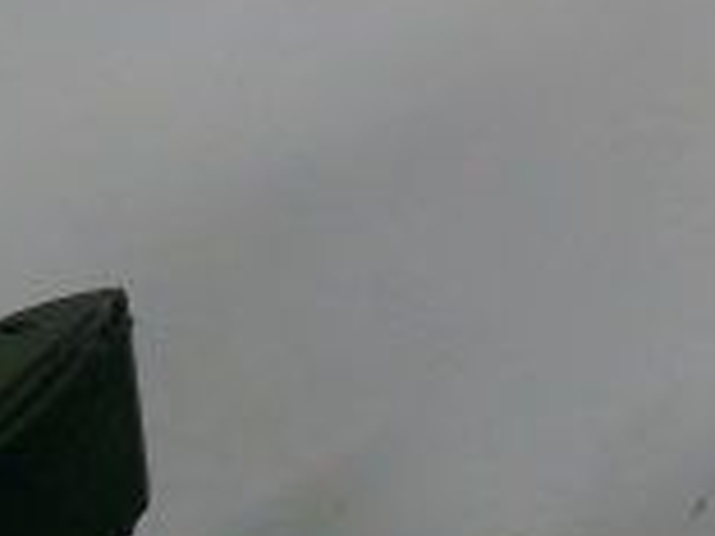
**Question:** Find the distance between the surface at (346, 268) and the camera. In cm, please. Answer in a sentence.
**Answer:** The surface at (346, 268) appears at a camera distance of 14.5 centimetres.

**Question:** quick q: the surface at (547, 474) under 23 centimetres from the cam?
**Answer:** yep

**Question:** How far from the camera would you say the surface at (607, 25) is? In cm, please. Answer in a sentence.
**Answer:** From the lens, the surface at (607, 25) is about 16.6 centimetres away.

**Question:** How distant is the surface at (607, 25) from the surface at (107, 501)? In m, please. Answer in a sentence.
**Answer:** A straight line from the surface at (107, 501) to the surface at (607, 25) would be 0.118 metres long.

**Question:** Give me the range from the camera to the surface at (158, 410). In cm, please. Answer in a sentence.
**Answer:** The distance from the camera to the surface at (158, 410) is 13.6 centimetres.

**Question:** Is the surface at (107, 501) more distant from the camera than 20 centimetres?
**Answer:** nope

